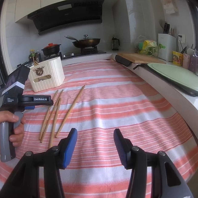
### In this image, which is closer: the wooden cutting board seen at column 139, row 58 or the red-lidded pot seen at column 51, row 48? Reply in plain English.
That would be the wooden cutting board.

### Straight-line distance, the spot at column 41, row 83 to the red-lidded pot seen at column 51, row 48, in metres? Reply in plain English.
Close to 0.736 m.

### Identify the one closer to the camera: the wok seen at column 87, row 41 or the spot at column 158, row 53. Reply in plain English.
The spot at column 158, row 53 is in front.

